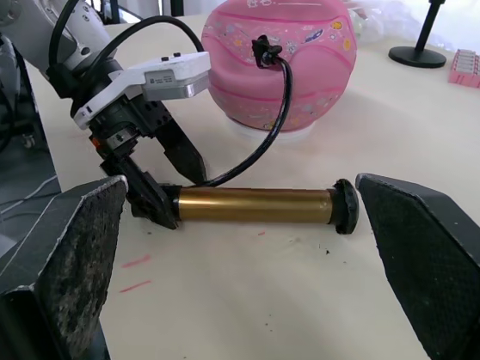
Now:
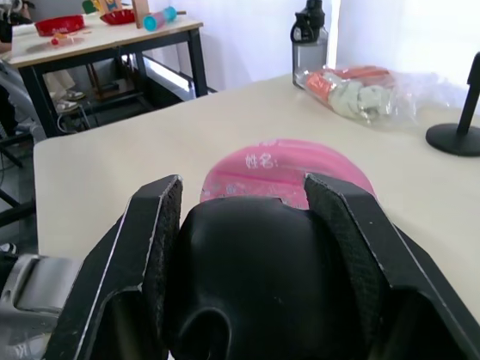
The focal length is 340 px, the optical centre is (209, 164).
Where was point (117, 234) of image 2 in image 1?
on the gripper
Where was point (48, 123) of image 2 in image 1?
hidden
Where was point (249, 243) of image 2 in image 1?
moved
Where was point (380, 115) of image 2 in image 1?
[352, 33]
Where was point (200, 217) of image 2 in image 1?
on the gripper
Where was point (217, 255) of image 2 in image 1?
moved
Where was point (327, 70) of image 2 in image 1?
out of view
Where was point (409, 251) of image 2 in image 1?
on the gripper
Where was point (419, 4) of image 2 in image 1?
out of view
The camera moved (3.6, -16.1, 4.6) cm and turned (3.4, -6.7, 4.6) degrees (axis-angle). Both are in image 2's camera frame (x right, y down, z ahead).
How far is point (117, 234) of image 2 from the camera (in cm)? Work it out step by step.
In image 1: it moves with the camera, so can't triangulate
Depth ≈ 6.7 cm
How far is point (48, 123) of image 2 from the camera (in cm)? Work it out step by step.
In image 1: hidden, so can't triangulate
Depth ≈ 134.3 cm
